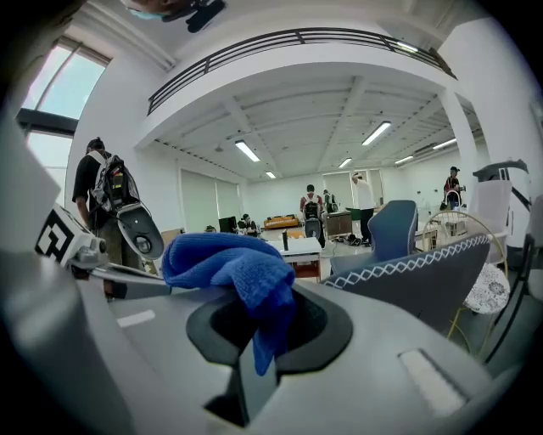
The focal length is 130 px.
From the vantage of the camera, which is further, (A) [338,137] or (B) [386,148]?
(B) [386,148]

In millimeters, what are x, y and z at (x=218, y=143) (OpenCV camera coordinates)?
(-1325, -1701, 2656)

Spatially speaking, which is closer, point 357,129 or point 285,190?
point 357,129

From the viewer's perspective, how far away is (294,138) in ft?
9.79

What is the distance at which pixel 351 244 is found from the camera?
9.008ft

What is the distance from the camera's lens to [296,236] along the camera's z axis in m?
3.23

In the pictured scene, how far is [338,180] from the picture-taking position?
15.387ft

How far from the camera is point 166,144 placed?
2112mm

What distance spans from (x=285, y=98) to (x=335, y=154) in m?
3.17

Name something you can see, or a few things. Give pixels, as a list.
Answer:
- chair [423, 285]

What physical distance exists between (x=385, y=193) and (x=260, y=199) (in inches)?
198.06

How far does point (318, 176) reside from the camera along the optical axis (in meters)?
4.75

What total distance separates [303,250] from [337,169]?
471.5 cm

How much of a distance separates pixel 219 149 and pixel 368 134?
378.9 cm

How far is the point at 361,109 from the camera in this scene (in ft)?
5.79

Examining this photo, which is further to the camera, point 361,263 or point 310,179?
point 310,179

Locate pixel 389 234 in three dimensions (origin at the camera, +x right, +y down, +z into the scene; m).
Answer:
(0.732, 0.126, 0.645)

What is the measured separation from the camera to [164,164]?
220.1 cm
